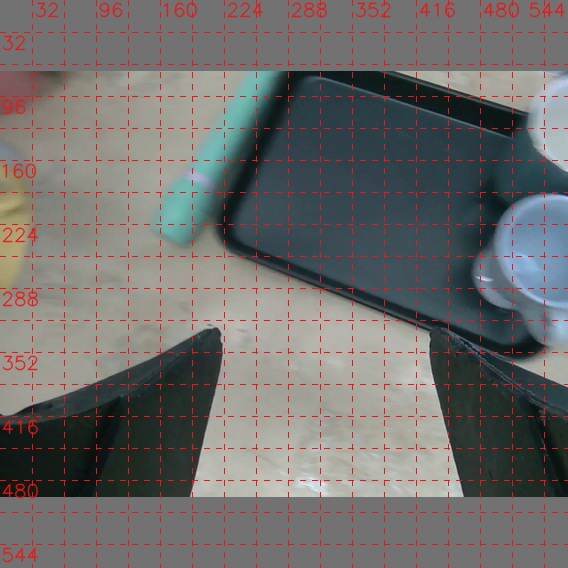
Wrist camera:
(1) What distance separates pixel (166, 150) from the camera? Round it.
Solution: 45cm
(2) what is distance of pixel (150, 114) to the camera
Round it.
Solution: 46cm
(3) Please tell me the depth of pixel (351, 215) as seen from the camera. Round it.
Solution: 39cm
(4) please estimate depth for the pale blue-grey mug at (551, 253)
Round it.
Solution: 31cm
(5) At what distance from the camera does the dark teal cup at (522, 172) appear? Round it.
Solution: 30cm
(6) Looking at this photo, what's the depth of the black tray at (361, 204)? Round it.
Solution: 39cm
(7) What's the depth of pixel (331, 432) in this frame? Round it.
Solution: 36cm
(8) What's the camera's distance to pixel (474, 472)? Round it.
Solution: 10cm
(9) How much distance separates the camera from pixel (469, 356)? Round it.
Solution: 10cm
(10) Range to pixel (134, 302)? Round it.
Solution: 42cm
